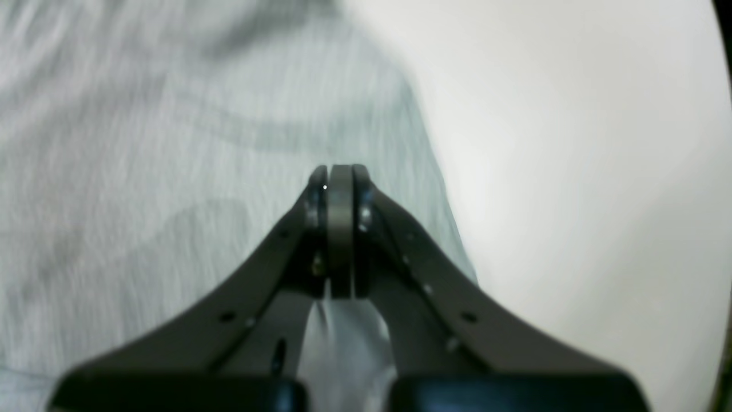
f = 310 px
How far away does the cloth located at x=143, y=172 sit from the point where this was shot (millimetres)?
about 178 millimetres
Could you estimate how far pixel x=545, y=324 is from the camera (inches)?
about 8.4 inches
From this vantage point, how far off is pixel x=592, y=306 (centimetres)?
about 22.1 centimetres
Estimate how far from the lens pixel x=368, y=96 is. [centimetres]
about 20.2 centimetres
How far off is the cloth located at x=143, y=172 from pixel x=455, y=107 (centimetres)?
about 19.6 centimetres
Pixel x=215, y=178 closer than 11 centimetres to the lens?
no
